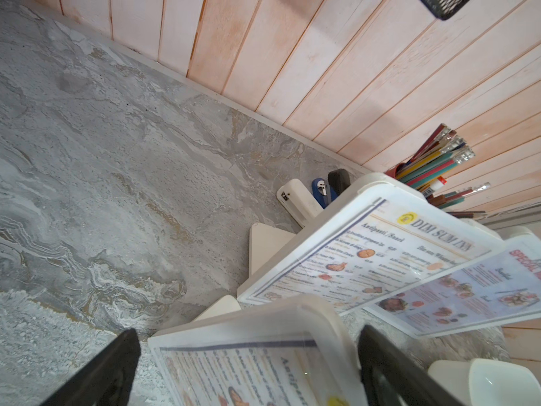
From the wrist camera, does the DIM SUM INN menu at x=400, y=243 show up left or right of the gripper? Answer: Right
Forward distance along the gripper's axis, fingertips to the DIM SUM INN menu at x=400, y=243? Roughly is fine. Answer: 0.09 m
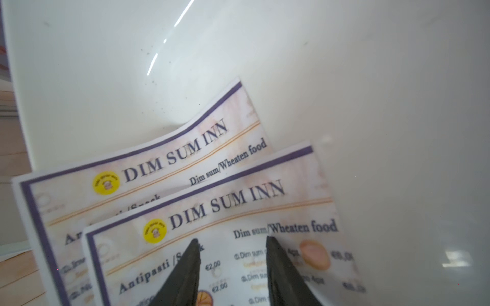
From the wrist camera, does the sheet at x=67, y=198 show up left or right of the gripper? Answer: Left
Forward distance along the gripper's axis, fingertips to the sheet at x=67, y=198? Roughly is fine. Answer: 0.01 m
